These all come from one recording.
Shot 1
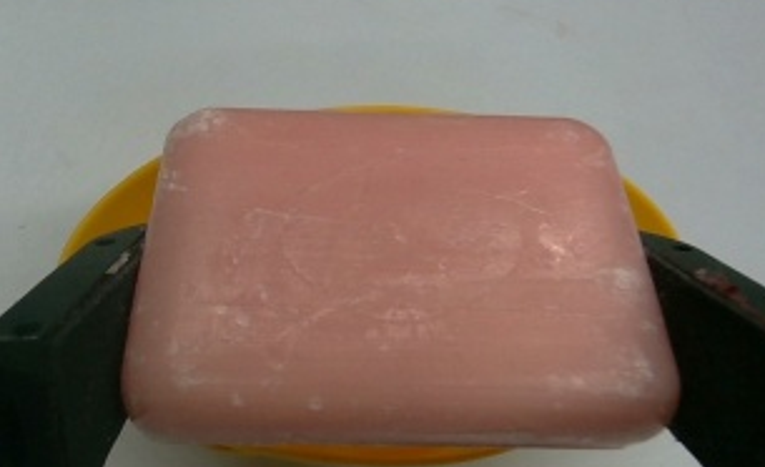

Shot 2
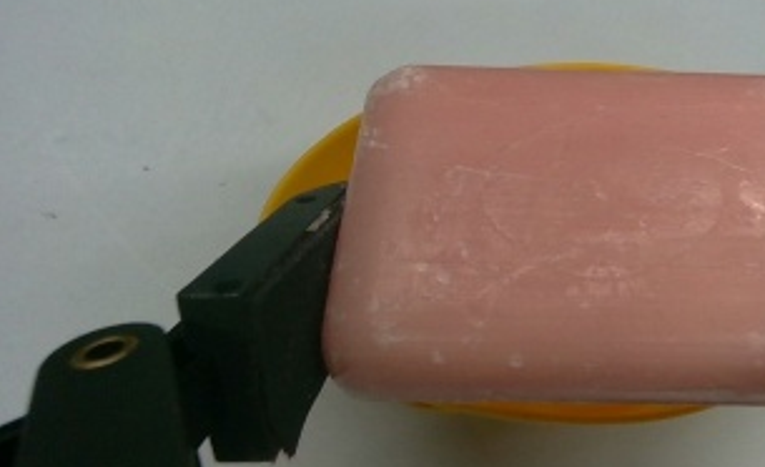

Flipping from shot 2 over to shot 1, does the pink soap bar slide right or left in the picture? Left.
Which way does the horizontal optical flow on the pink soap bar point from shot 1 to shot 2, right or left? Right.
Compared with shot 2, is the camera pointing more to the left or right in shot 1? Right.
